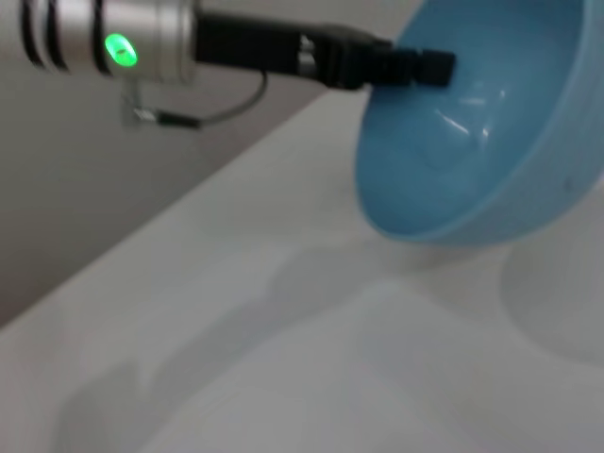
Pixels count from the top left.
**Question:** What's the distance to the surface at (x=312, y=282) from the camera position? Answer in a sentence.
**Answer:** The surface at (x=312, y=282) lies at roughly 48.6 cm from the camera.

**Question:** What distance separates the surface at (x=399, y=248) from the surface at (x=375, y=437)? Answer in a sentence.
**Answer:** From the surface at (x=399, y=248) to the surface at (x=375, y=437) it is 16.9 cm.

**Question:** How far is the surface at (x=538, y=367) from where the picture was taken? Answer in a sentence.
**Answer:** The image puts the surface at (x=538, y=367) at a depth of 33.8 cm.

